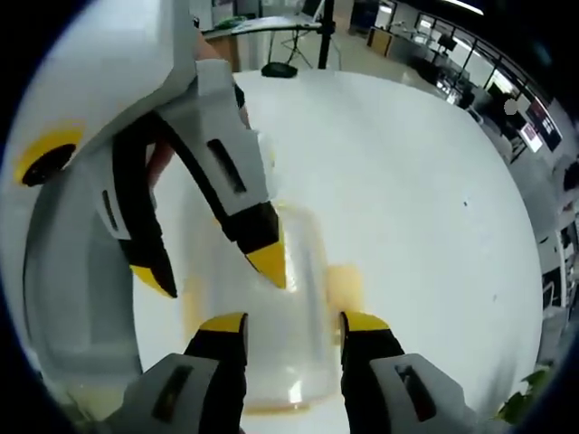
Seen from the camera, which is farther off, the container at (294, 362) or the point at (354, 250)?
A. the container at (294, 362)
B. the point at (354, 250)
B.
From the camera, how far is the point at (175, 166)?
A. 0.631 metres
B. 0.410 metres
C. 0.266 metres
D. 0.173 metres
C.
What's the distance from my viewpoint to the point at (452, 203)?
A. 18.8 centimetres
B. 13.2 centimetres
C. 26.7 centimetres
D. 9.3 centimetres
C.
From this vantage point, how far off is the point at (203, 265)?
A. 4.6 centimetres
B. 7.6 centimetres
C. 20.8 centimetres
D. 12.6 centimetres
C.
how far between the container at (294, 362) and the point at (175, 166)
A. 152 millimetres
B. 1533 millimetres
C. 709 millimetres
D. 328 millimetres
D.
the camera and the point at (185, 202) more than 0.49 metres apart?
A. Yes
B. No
B.
